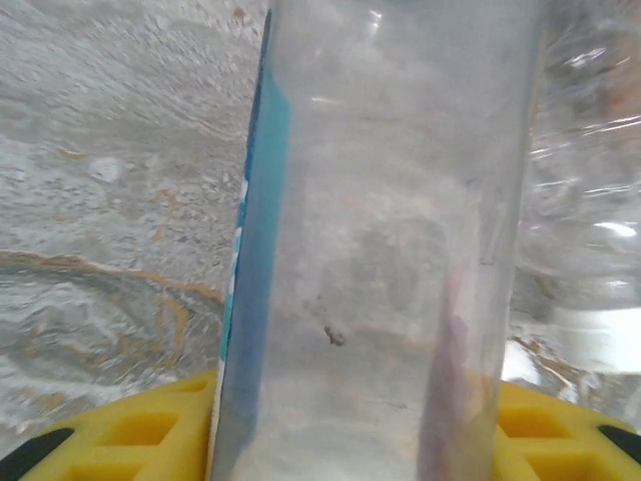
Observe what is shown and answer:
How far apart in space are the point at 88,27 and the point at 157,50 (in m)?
0.028

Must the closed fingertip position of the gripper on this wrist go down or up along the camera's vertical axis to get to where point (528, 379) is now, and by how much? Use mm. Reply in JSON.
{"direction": "down", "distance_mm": 22}

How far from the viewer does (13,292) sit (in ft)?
0.449

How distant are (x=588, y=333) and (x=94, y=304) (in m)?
0.170

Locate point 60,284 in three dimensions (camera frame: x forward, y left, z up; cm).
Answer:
(14.0, 9.5, -1.5)

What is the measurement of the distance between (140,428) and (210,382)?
0.049ft

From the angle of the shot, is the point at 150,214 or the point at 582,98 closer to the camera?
the point at 582,98

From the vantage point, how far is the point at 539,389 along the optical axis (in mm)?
161

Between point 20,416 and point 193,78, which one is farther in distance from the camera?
point 193,78

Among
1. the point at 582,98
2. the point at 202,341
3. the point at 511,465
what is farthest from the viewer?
the point at 202,341

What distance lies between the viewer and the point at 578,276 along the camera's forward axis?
12.8 centimetres

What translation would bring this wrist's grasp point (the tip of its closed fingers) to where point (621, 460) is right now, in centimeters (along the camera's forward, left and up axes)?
(-4.0, -3.9, 0.5)

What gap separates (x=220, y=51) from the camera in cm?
16.2

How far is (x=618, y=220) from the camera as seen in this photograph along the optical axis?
123mm

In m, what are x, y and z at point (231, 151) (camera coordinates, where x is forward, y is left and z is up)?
(0.156, 0.037, 0.036)

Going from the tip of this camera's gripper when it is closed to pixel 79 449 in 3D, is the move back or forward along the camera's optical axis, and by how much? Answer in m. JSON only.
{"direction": "back", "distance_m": 0.035}

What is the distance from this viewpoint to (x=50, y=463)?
5.5 centimetres

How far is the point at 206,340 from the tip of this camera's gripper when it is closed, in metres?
0.068

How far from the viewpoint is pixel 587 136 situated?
122mm

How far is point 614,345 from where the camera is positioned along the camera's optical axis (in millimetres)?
123

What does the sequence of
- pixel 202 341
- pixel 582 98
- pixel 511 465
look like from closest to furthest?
pixel 511 465 → pixel 582 98 → pixel 202 341

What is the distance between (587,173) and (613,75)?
3.2 cm

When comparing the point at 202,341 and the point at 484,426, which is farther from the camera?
the point at 202,341

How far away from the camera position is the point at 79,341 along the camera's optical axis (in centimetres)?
13.8

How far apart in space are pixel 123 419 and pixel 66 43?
153 millimetres

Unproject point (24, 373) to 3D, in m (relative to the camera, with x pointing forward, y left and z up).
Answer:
(0.133, 0.103, -0.045)

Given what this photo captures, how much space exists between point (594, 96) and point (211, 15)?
0.483 feet
